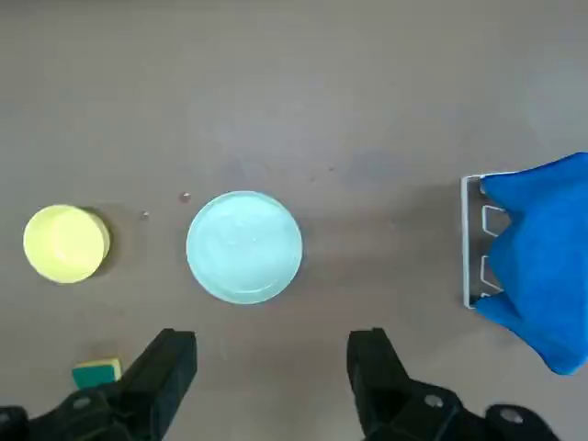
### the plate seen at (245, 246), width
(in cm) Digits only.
18.5

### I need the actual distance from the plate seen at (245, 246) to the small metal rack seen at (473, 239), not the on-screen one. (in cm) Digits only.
38.1

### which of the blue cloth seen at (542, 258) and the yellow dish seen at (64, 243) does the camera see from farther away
yellow dish

